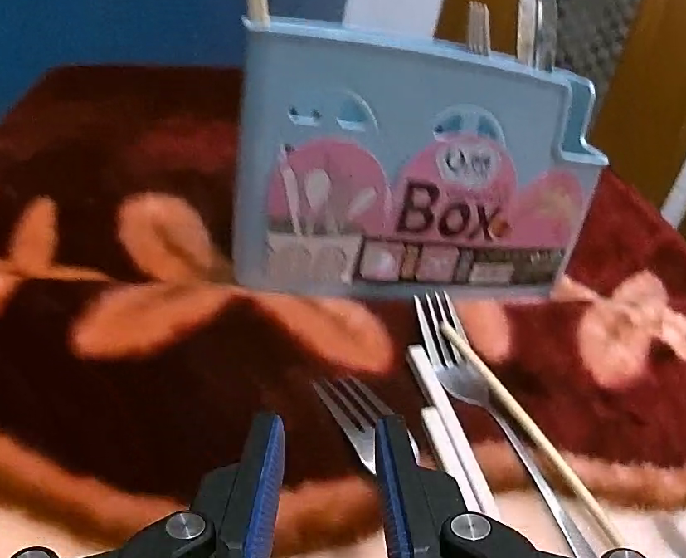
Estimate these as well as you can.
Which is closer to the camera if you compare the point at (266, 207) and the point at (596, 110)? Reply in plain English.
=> That's the point at (266, 207).
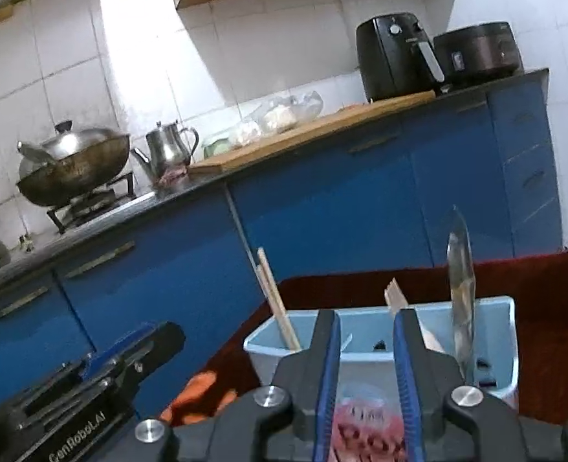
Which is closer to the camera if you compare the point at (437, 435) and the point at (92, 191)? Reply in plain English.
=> That's the point at (437, 435).
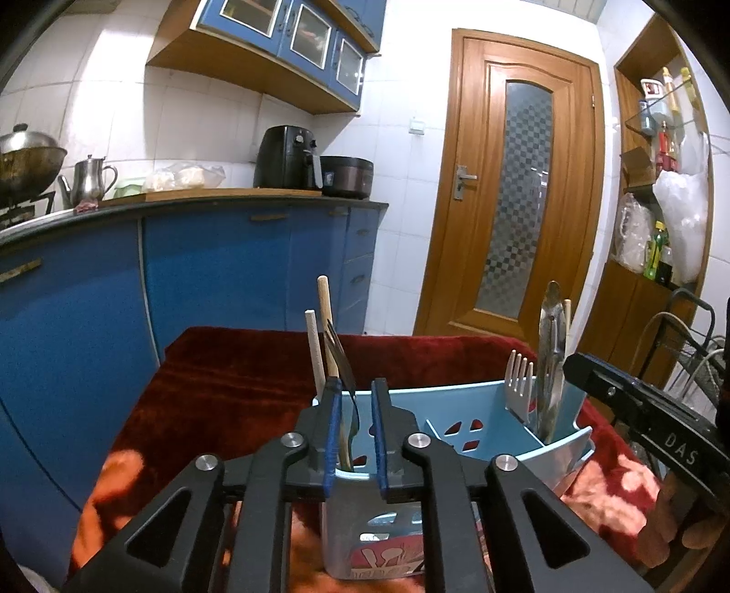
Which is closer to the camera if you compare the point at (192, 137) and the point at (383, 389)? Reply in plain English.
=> That's the point at (383, 389).
